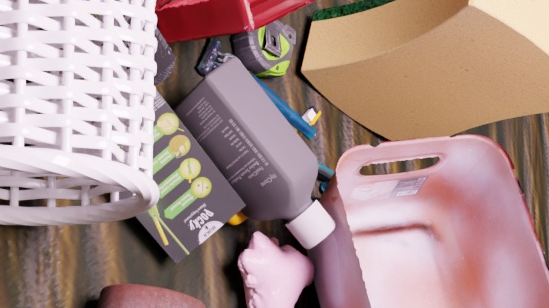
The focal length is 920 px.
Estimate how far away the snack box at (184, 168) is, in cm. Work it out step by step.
Edges: (155, 96), (243, 207)
Physical size ≈ 12.0 cm
Apparent size = √((243 - 155)² + (207 - 96)²) = 142 px
Depth = focal length · physical size / apparent size = 920 · 12.0 / 142 = 77.7 cm
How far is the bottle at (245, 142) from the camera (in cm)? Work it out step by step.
Edges: (205, 74), (322, 241)
Physical size ≈ 18.2 cm
Apparent size = √((322 - 205)² + (241 - 74)²) = 204 px
Depth = focal length · physical size / apparent size = 920 · 18.2 / 204 = 82.1 cm
